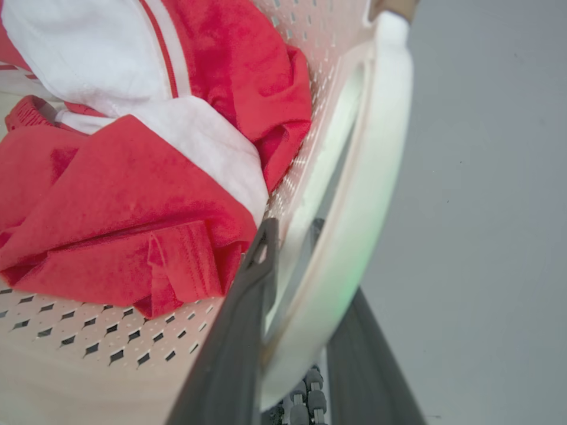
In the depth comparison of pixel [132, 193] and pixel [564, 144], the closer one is pixel [132, 193].
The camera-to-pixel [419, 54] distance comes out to 15.7 inches.
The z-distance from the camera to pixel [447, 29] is 15.8 inches.
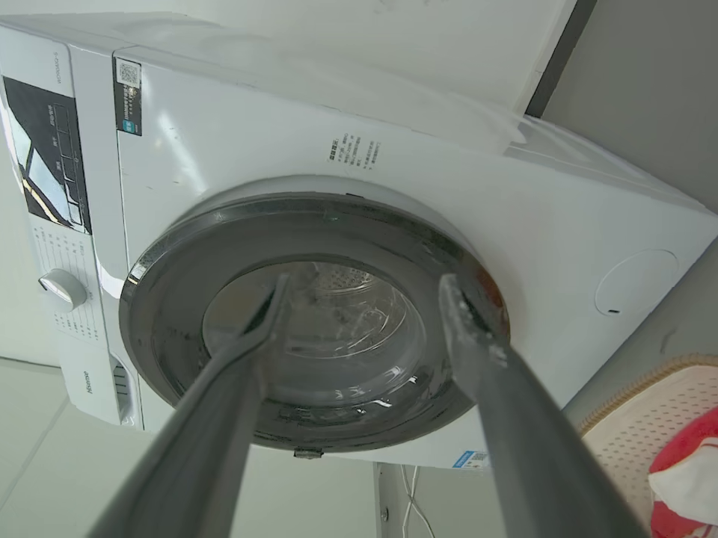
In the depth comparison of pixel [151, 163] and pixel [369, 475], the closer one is pixel [151, 163].
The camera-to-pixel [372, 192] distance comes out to 14.6 inches.
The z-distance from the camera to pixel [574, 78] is 32.2 inches.
